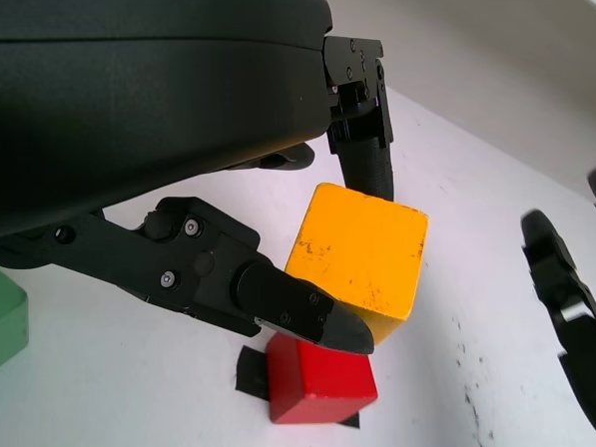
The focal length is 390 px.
Q1. What's the distance to the red block at [318, 382] from the camera position?
A1. 21.9 centimetres

Q2. Tell me how far it is between the red block at [318, 382] and the spot at [556, 259].
A2. 16.1 centimetres

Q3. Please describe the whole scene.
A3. A black robotic gripper reaches in from the left, with its fingers around a yellow-orange block. A red block sits just below it on a pale surface with black patches beside it, and part of a green object shows at the left edge. More black equipment is visible on the right.

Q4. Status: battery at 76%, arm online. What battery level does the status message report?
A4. 76%

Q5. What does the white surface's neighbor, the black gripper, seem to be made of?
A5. It seems to be made mostly of black plastic or coated metal, with small metal screws.

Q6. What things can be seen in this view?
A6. Colored blocks, black gripper parts, black tape-like patches, white surface

